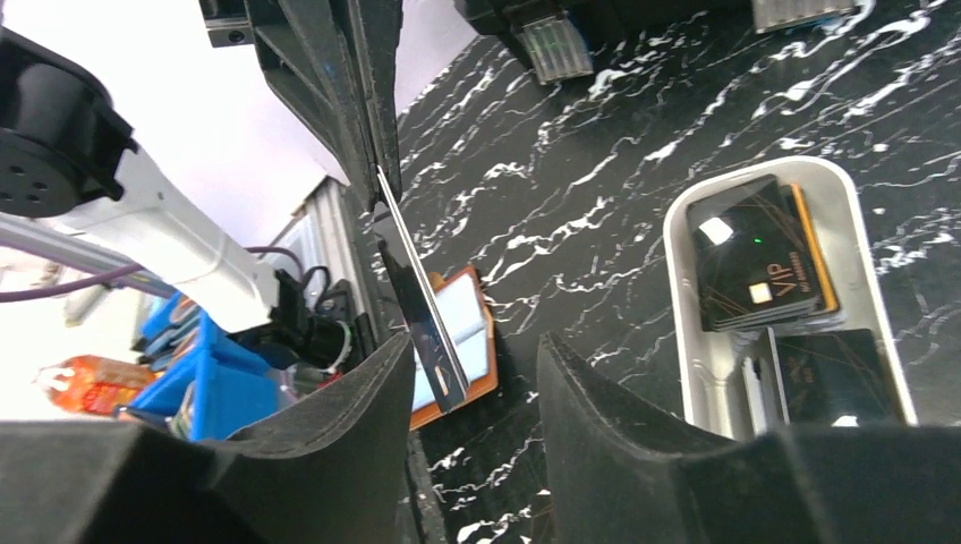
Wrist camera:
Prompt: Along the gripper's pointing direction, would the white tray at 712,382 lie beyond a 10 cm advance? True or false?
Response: false

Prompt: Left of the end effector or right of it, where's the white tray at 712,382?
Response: I'm going with right.

